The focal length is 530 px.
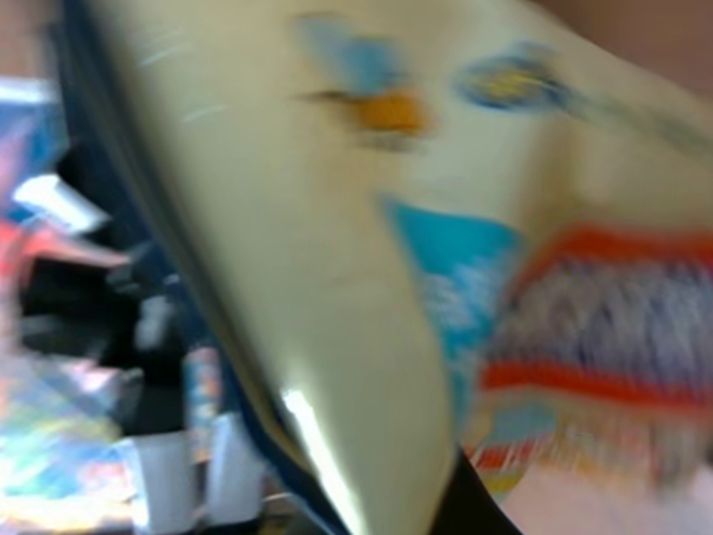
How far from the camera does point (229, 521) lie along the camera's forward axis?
55.2cm

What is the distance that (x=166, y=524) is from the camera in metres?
0.523

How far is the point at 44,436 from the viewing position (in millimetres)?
1480

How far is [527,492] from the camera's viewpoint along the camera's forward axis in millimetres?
297

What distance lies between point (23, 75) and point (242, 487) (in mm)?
701

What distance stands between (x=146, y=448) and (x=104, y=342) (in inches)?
4.52

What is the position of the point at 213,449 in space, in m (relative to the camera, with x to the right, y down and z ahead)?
(-0.129, 0.164, 0.483)

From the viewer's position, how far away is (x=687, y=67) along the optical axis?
202 mm

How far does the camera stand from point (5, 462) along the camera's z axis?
1.517 m

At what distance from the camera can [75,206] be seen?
0.987ft

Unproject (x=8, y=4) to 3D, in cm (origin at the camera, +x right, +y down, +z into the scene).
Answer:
(-47.9, -36.4, 73.5)

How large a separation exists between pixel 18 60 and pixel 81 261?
61.6 cm

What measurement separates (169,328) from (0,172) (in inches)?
29.83

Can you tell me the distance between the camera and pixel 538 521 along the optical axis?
0.946 feet

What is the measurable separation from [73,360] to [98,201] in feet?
0.478

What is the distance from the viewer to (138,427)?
1.381 ft

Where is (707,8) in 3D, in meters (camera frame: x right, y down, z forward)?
(0.137, -0.101, 0.194)

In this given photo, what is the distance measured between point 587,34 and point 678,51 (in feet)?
0.196

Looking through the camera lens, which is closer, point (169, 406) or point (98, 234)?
point (98, 234)
